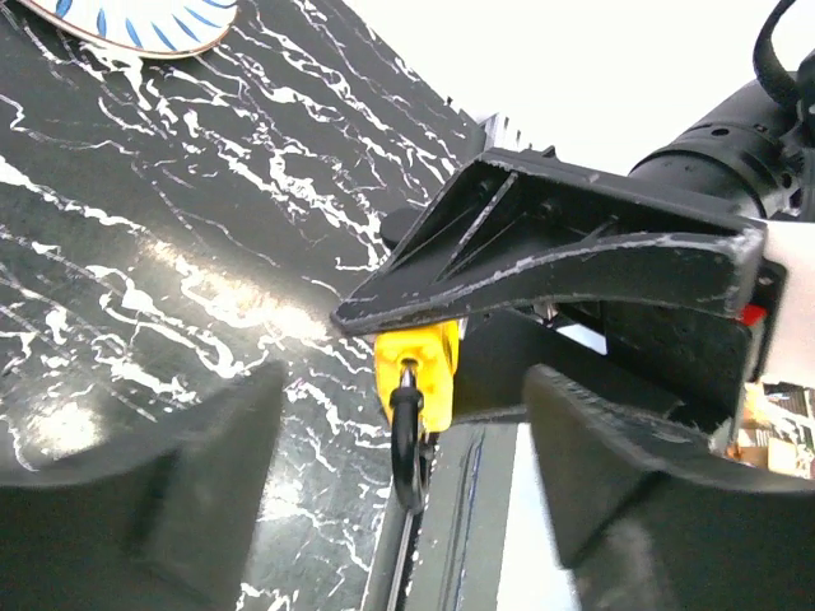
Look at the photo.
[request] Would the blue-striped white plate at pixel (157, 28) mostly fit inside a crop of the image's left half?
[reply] yes
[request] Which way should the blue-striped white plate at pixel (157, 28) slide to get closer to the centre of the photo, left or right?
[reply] right
